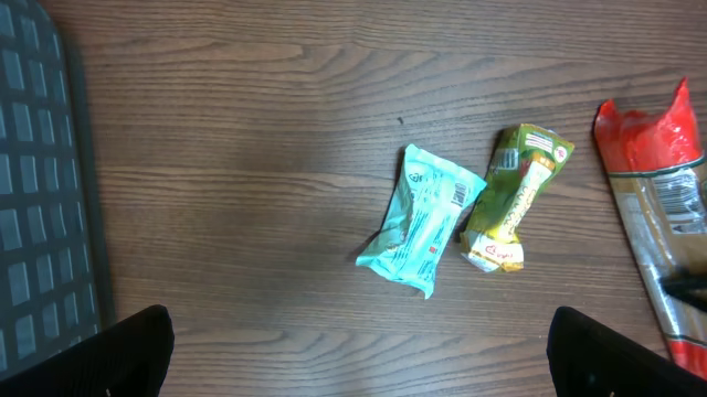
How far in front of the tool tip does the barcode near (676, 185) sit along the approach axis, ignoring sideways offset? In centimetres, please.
21.6 cm.

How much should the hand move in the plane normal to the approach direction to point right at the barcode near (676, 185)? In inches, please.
Right by 11.1 in, down by 2.1 in.

